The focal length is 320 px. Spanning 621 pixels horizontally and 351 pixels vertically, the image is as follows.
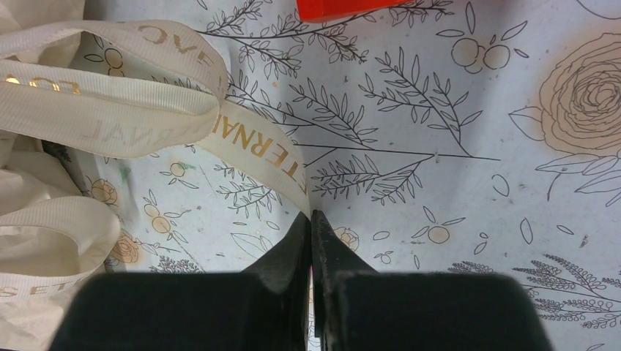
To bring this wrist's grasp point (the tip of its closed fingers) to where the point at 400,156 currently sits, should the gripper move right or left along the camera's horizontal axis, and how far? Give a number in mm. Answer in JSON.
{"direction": "right", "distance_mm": 37}

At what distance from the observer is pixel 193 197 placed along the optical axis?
169mm

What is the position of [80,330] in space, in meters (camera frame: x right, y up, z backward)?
(-0.022, -0.015, -0.030)

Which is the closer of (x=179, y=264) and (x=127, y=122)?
(x=127, y=122)

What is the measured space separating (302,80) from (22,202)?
0.14 m

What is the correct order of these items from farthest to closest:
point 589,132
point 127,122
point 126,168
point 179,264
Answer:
1. point 179,264
2. point 126,168
3. point 127,122
4. point 589,132

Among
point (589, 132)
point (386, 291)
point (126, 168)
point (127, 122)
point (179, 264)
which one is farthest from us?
point (179, 264)

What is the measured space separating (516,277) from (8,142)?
23.5 centimetres

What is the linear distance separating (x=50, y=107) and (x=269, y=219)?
103 millimetres

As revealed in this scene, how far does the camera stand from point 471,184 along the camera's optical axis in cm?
12.9

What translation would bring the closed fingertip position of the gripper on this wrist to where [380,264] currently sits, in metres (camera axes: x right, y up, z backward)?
(0.034, -0.024, -0.008)

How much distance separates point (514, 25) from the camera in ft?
0.34

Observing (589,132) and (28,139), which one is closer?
(589,132)

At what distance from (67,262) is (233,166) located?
0.321 feet

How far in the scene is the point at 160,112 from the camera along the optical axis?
142 mm

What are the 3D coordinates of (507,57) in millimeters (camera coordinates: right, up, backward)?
(67, 42, -108)

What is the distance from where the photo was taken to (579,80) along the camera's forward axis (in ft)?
0.35

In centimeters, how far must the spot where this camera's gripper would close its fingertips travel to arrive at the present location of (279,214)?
1.9

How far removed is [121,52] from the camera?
5.61 inches

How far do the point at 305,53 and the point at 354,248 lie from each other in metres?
0.09

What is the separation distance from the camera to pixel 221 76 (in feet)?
0.43

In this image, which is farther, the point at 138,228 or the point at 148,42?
the point at 138,228

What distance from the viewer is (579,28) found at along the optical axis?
0.328ft

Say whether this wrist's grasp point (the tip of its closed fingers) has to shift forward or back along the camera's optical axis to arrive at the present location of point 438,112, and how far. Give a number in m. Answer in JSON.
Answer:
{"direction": "back", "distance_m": 0.029}

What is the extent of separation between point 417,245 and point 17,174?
0.18 metres

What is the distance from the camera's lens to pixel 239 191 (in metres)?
0.16

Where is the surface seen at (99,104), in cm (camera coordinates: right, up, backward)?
(-9.2, 3.2, -13.4)
